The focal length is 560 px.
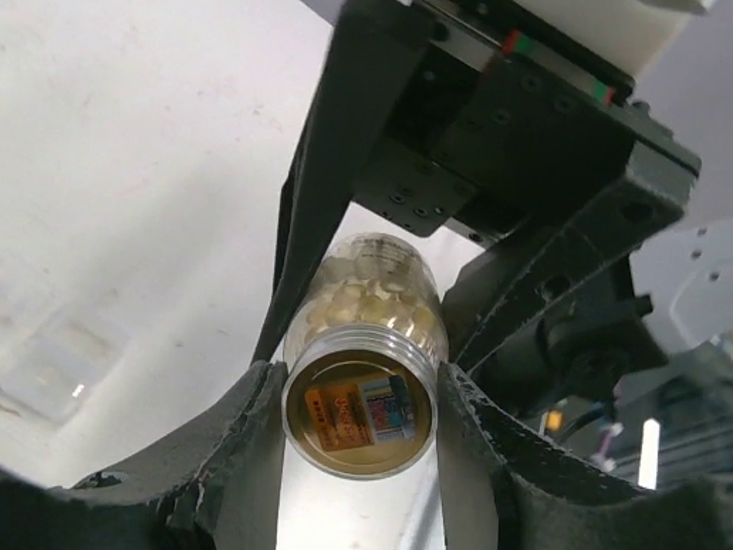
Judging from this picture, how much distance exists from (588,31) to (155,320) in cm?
29.0

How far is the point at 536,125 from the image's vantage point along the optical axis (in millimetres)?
151

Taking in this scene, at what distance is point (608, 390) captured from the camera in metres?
0.363

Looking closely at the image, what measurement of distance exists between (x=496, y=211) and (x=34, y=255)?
10.86 inches

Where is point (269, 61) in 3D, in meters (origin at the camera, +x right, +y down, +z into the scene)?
(-0.089, -0.195, 0.520)

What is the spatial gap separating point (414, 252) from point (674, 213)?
3.24 inches

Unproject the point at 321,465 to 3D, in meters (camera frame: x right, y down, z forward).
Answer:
(-0.012, 0.049, 0.141)

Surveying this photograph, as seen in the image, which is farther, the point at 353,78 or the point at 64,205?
the point at 64,205

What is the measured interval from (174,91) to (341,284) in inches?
13.78

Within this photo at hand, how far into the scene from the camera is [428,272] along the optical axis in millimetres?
191

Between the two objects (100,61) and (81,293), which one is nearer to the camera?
(81,293)

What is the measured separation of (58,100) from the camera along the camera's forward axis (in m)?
0.393

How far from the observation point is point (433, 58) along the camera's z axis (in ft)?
0.508

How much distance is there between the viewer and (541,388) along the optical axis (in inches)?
15.66

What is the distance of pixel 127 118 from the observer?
1.352 feet

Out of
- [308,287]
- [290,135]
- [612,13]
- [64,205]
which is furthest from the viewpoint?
[290,135]

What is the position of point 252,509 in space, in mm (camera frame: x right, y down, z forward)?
(-20, 41, 94)

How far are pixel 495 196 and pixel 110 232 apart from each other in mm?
274

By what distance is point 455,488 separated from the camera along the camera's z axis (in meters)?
0.109

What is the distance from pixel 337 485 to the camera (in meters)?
0.345

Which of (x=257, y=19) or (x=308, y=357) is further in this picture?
(x=257, y=19)

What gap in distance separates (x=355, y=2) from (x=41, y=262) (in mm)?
281

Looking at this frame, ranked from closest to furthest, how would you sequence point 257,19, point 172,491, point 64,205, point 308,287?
point 172,491
point 308,287
point 64,205
point 257,19
